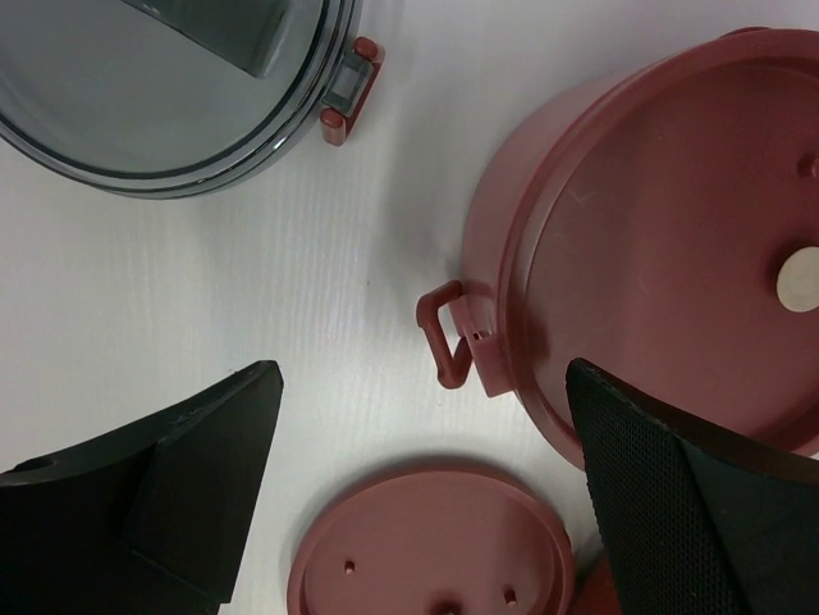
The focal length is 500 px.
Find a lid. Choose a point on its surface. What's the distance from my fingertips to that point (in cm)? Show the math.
Where the fingertips would meet: at (419, 372), depth ≈ 14.9 cm
Lid: at (428, 541), depth ≈ 25.3 cm
Forward = object depth - fingertip depth = 25.3 - 14.9 = 10.4 cm
Right of the fingertips ≈ 0.5 cm
Down from the fingertips ≈ 9.9 cm
Straight-line distance = √(forward² + right² + down²) = √(10.4² + 0.5² + 9.9²) = 14.4 cm
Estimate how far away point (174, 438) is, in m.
0.089
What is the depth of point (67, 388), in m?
0.213
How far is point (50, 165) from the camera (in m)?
0.163
